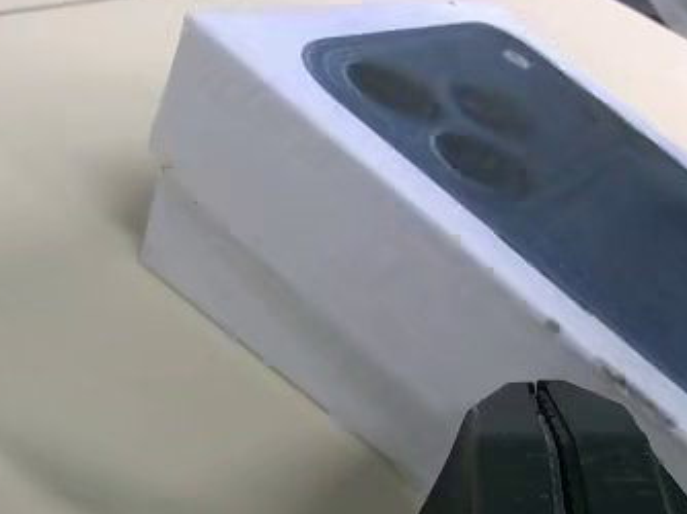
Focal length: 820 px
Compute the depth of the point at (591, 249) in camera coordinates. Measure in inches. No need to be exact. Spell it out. Five inches
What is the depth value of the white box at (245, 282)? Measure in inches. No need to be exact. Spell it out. Six inches
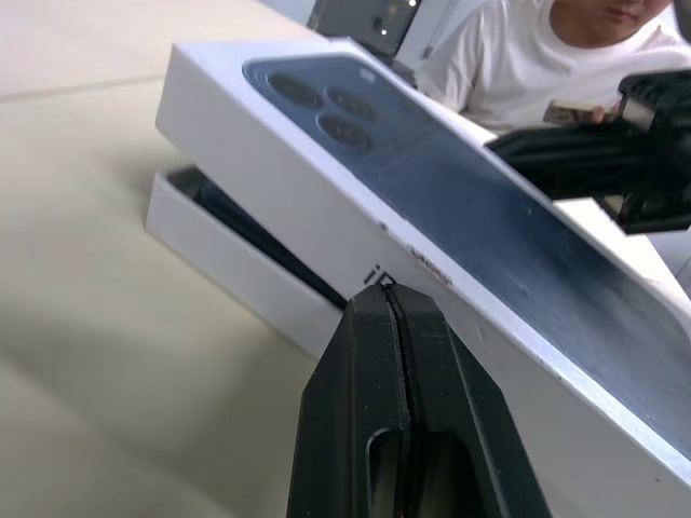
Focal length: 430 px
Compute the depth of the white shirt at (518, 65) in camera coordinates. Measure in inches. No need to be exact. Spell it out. Thirty-four inches
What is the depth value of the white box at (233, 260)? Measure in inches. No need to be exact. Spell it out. Five inches
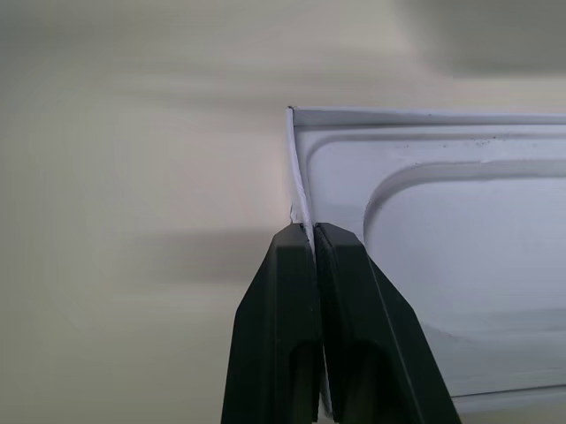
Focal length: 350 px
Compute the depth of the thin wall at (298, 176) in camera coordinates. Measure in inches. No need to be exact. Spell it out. Four inches
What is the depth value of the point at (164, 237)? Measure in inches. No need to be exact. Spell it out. Five inches
